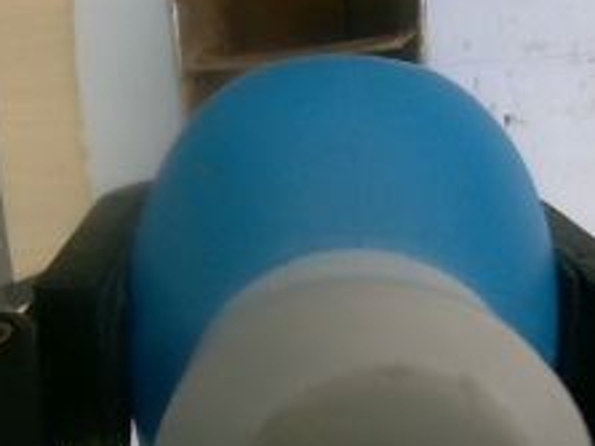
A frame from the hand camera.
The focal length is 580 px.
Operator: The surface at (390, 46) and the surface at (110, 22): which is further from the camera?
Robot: The surface at (110, 22)
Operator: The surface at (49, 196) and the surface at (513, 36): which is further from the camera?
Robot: The surface at (49, 196)
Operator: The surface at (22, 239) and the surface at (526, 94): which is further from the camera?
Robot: The surface at (22, 239)
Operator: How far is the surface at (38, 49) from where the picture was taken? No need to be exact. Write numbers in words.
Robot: Four hundred twenty-six millimetres
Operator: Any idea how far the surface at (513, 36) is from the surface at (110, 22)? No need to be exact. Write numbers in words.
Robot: Two hundred eighty-two millimetres
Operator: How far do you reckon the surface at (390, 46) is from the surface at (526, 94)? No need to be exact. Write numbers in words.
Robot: One hundred ninety-six millimetres
